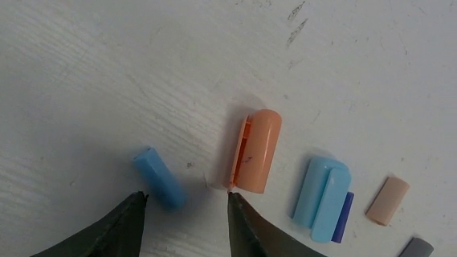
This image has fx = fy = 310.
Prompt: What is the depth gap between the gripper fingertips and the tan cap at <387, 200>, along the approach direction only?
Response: about 2.2 centimeters

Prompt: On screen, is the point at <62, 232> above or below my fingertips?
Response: below

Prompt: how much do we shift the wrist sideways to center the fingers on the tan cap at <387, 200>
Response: 12.1 centimeters to the right

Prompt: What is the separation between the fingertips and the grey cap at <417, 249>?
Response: about 16.6 centimeters

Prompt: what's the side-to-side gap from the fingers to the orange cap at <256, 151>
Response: 3.2 centimeters to the right

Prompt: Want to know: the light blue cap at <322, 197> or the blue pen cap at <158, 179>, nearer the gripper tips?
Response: the blue pen cap

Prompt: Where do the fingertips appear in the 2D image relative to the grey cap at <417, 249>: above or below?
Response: above

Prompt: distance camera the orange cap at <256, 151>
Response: about 14.7 centimeters

